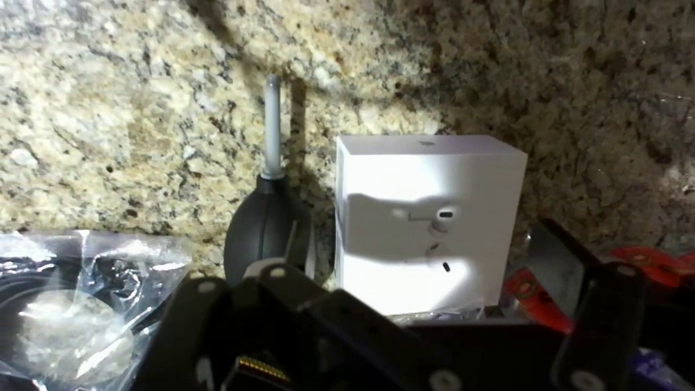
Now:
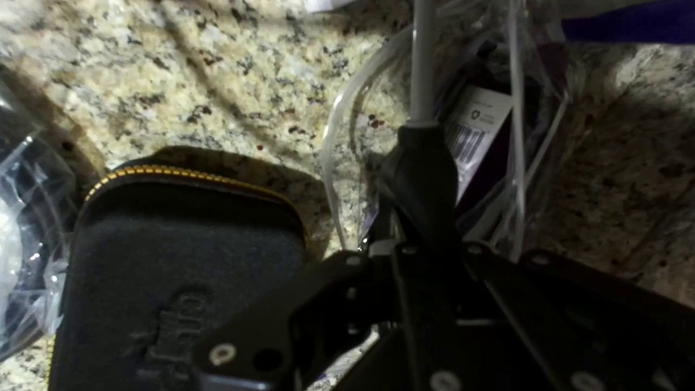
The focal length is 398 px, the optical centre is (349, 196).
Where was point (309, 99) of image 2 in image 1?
hidden
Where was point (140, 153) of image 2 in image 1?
hidden
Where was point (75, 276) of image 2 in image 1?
out of view
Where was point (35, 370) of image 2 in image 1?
out of view
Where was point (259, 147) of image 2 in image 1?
hidden
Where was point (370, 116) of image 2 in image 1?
hidden
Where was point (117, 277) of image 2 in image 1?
out of view
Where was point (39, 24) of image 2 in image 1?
[209, 239]
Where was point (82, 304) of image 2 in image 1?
out of view
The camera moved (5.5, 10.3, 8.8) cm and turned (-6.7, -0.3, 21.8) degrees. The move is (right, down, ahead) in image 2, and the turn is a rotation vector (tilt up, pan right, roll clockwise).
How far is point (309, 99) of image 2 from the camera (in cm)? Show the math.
In image 1: hidden, so can't triangulate
Estimated depth ≈ 21.8 cm
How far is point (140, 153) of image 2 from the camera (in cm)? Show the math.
In image 1: hidden, so can't triangulate
Estimated depth ≈ 20.2 cm
